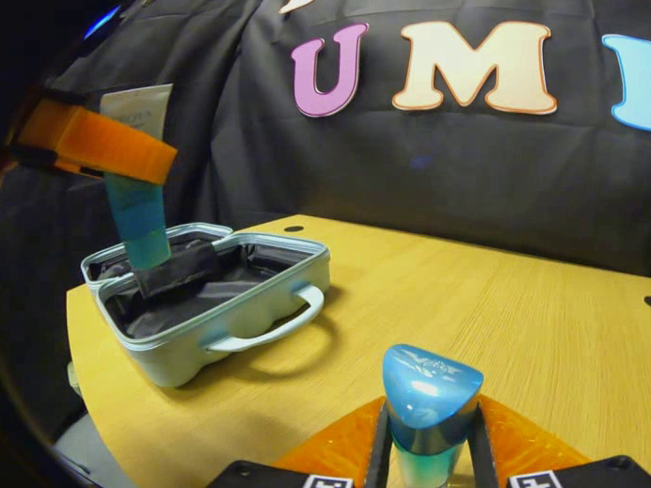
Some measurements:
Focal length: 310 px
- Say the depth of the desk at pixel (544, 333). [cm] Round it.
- 32 centimeters
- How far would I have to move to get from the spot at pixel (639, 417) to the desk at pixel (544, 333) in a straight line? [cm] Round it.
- 20 centimeters
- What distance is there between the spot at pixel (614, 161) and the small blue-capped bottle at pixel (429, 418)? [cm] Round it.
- 71 centimeters
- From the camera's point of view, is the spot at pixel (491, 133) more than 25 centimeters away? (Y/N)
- Y
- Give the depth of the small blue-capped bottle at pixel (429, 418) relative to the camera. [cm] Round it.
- 9 centimeters
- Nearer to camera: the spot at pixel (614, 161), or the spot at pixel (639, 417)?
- The spot at pixel (639, 417)
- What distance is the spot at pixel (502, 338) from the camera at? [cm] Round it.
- 33 centimeters
